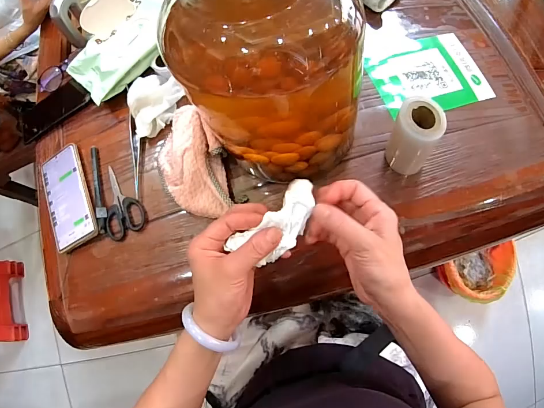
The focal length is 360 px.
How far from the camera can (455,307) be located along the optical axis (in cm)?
99.7

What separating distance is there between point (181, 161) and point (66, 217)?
7.85 inches

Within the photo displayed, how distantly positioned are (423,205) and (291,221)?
0.200 m

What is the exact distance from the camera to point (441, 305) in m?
1.015

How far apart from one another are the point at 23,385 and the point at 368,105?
1.523m

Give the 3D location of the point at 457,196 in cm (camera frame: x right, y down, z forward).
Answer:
(23.3, -1.7, 39.8)

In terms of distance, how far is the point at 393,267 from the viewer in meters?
0.274

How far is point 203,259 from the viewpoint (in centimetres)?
29.6

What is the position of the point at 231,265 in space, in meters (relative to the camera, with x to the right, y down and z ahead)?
(-0.032, 0.049, 0.282)

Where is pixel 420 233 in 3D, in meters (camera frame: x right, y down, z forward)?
(0.181, 0.029, 0.401)

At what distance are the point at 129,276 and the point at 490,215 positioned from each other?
18.91 inches

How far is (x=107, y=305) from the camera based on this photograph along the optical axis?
1.410ft

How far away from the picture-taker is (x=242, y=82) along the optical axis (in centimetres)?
27.6

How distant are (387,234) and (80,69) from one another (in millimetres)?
509

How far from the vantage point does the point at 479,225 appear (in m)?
0.394

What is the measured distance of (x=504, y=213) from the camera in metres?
0.389

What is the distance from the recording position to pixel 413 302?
0.923 feet

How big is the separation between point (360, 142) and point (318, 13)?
0.232 meters
